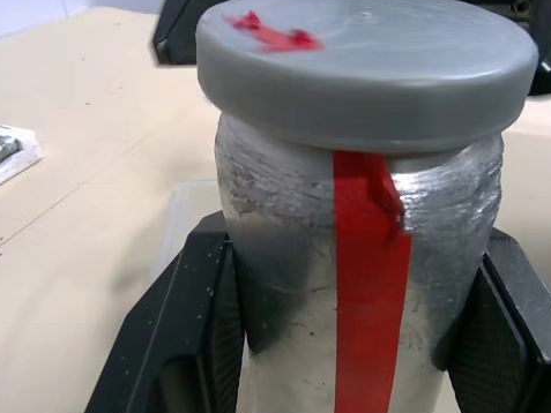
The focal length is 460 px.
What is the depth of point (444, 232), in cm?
6.0
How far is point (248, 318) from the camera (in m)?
0.078
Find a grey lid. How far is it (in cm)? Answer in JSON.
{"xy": [449, 80], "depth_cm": 5.3}
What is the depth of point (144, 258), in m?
0.277
